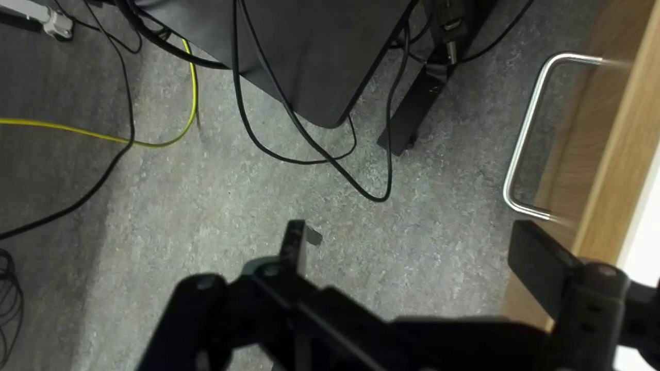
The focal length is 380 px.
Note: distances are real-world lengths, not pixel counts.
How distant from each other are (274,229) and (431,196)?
0.500 metres

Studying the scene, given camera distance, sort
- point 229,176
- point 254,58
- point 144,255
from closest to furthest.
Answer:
point 254,58, point 229,176, point 144,255

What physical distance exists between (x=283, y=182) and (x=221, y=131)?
0.294 m

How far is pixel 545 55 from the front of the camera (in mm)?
928

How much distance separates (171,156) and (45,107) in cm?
71.3

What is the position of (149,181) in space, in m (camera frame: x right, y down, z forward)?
(-0.675, -0.018, 1.402)

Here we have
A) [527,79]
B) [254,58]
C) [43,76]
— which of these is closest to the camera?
[254,58]

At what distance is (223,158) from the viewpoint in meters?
1.279

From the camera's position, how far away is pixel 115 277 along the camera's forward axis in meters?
1.470

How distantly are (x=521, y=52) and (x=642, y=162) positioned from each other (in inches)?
35.83

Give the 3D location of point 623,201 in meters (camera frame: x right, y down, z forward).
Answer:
(0.130, 0.007, 0.169)

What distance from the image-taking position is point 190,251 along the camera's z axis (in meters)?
1.336

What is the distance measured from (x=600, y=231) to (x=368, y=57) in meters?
0.206

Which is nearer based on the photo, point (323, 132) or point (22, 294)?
point (323, 132)

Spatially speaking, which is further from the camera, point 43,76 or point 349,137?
point 43,76

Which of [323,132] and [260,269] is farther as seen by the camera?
[323,132]

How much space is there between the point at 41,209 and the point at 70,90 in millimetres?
533

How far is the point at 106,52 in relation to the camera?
1.471 m

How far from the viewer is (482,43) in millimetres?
975

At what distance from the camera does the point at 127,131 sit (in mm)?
1442

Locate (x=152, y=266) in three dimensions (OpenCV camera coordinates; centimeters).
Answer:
(-66.0, 29.9, 139.9)

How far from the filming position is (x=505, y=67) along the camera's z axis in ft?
3.149

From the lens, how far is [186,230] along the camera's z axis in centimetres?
134.0
